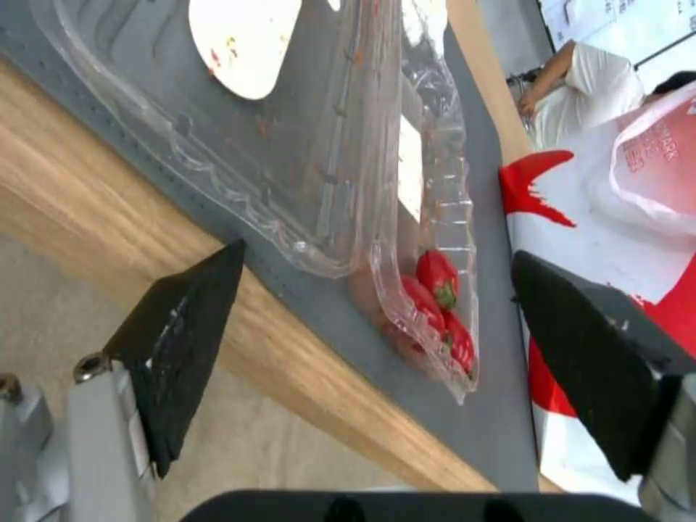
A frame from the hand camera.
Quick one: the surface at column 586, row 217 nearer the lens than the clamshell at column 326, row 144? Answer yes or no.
No

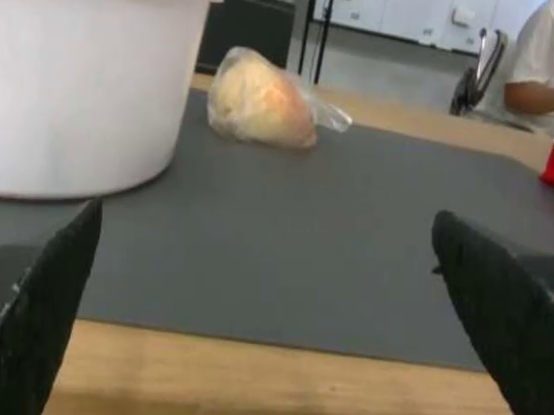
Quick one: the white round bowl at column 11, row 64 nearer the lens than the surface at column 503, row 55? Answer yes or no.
Yes

